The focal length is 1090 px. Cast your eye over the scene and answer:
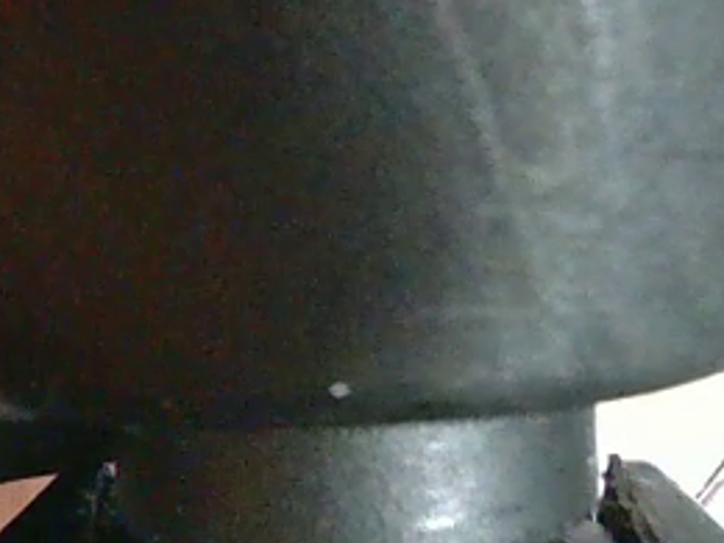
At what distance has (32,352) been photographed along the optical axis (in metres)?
0.063

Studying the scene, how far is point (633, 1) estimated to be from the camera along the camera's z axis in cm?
6.1

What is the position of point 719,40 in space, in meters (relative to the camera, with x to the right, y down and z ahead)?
(0.022, -0.014, 0.066)

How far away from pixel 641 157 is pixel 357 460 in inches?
1.02

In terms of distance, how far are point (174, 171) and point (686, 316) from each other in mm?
34

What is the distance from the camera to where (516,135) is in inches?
2.40

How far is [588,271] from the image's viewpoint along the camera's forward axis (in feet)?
0.215

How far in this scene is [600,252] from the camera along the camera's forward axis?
0.215 ft

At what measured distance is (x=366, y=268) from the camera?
6.1cm

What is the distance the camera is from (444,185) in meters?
0.061

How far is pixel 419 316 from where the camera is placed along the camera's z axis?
62mm

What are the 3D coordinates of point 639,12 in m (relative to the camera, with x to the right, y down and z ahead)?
(0.016, -0.015, 0.062)

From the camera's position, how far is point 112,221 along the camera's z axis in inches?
2.36

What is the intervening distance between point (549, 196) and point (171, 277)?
22mm

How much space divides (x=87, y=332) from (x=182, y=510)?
0.018 m

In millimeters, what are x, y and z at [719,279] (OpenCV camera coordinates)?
(23, 0, 71)
